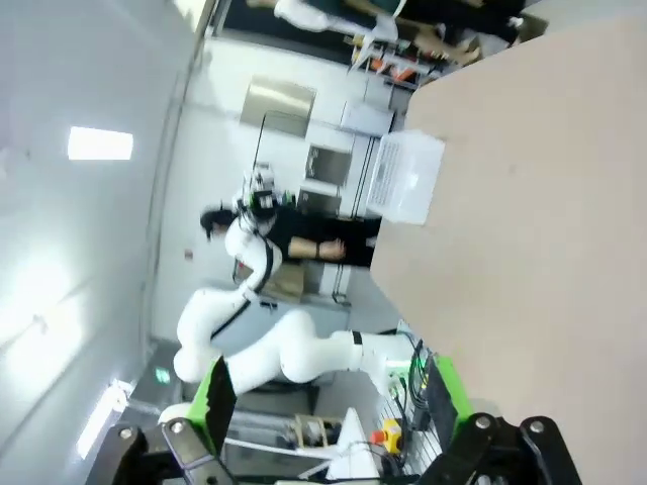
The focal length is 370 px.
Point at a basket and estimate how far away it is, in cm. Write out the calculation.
Position in the image: (405, 178)
Opposite edges: (394, 221), (415, 130)
Size in pixels = sqrt((415 - 394)**2 + (221 - 130)**2) = 93 px
Real size ~ 20.4 cm
Distance from the camera = focal length * real size / size in pixels = 370 * 20.4 / 93 = 81.2 cm
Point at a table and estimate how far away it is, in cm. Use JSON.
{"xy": [526, 203], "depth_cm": 47.7}
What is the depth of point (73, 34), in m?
1.42
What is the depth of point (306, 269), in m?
4.29
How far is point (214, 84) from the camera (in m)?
3.63
